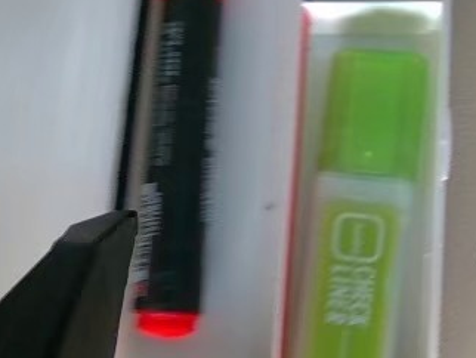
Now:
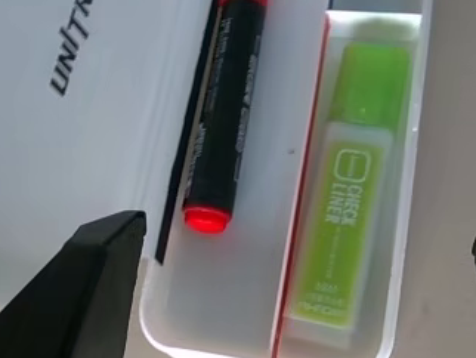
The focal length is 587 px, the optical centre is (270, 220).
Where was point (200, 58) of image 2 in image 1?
[131, 84]
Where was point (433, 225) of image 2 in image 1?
[475, 305]
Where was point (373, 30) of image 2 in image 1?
[372, 24]
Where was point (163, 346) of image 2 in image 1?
out of view
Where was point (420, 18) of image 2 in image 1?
[439, 6]
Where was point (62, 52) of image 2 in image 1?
out of view
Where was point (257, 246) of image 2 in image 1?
[235, 349]
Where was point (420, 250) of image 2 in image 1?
[459, 343]
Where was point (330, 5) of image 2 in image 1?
out of view
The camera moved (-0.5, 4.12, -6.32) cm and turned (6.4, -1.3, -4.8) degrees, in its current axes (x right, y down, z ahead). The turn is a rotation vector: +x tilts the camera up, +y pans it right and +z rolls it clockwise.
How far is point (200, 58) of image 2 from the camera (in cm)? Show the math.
Same point in image 1: (131, 84)
Lens distortion: small
With the camera's turn undone = (131, 84) rotated by (-6.4, 1.3, 4.8) degrees = (156, 142)
Shift in y = 142 − 58 = 84 px
Pixels from centre = 142 − 220 = -78 px
Depth = (focal length × move down − pixels from centre × move ahead) / shift = (587 × 4.12 − (-78) × (-6.32)) / 84 = (2418.44 − 492.96) / 84 = 1925.48 / 84 = 22.9 cm
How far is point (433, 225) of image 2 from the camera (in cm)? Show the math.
Same point in image 1: (475, 305)
Lens distortion: small
With the camera's turn undone = (475, 305) rotated by (-6.4, 1.3, 4.8) degrees = (484, 392)
Shift in y = 392 − 225 = 167 px
Pixels from centre = 392 − 220 = 172 px
Depth = (focal length × move down − pixels from centre × move ahead) / shift = (587 × 4.12 − 172 × (-6.32)) / 167 = (2418.44 − (-1087.04)) / 167 = 3505.48 / 167 = 21.0 cm
